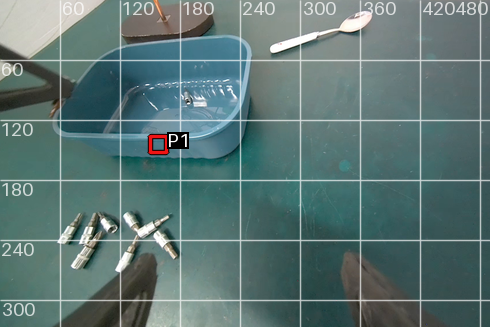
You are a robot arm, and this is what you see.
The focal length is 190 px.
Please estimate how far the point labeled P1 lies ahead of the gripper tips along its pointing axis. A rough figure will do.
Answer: 6 in
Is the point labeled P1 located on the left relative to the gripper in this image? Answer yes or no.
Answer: yes
